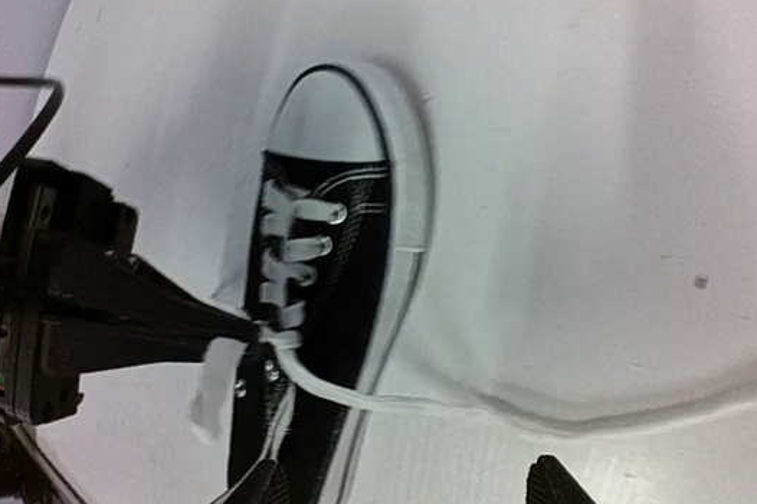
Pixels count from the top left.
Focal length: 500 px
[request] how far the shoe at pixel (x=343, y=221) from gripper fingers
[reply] 13.7 cm.
